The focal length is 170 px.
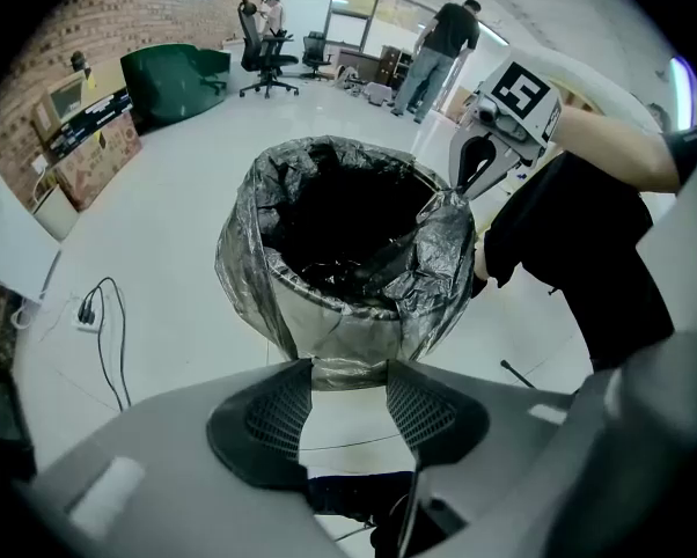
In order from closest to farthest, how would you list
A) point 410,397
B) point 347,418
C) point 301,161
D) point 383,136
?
point 410,397, point 301,161, point 347,418, point 383,136

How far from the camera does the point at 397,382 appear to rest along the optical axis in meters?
0.079

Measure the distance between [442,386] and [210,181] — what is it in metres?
0.864

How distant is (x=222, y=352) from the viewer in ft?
1.025

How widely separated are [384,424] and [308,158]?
0.509 metres

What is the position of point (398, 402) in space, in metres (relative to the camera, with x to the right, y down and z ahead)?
(0.026, 0.063, 0.076)

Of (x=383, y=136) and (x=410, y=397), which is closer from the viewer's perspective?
(x=410, y=397)

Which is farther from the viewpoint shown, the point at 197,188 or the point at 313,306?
the point at 197,188

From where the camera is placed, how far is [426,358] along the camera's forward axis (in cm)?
40.8

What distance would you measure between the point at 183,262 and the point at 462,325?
839 millimetres

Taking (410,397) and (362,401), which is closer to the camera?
(410,397)

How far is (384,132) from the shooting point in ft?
3.788

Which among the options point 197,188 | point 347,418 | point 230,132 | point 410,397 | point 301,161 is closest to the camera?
point 410,397

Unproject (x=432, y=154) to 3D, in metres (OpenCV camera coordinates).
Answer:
(0.682, -1.007, 1.154)

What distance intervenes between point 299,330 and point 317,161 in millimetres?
207

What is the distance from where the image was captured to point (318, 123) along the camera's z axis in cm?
98.7

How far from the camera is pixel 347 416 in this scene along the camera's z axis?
0.315 meters

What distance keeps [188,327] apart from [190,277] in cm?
13.3

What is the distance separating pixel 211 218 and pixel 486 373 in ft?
3.274

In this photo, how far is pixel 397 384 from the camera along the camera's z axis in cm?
7.9

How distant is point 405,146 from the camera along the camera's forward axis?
3.568 feet

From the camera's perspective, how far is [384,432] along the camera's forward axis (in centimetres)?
31.0

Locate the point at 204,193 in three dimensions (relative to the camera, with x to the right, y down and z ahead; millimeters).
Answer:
(-530, -314, 492)
